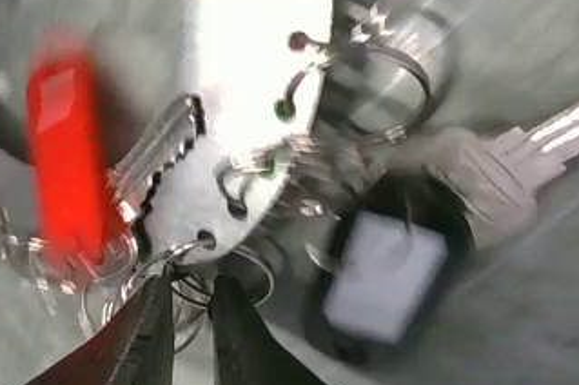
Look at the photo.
> The red-tagged key @ (80, 217) would fall on which page of a book spread, right or left, if the image is printed as-is?
left
> To push the silver key @ (176, 126) toward the red-tagged key @ (80, 217), should I put my hand on the right or left side of the silver key @ (176, 126), as seen from the camera?
right
> If the centre marker had to be moved to sit on the silver key @ (176, 126), should the marker go right or left?
left
